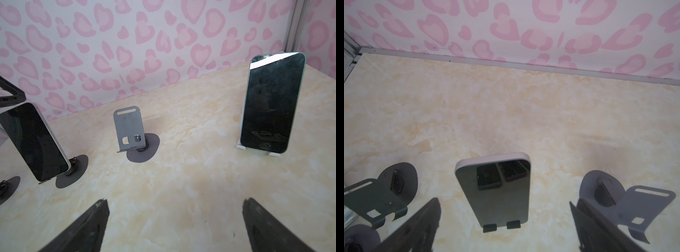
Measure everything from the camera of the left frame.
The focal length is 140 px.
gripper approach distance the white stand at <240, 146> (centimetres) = 15.6
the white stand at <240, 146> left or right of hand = right
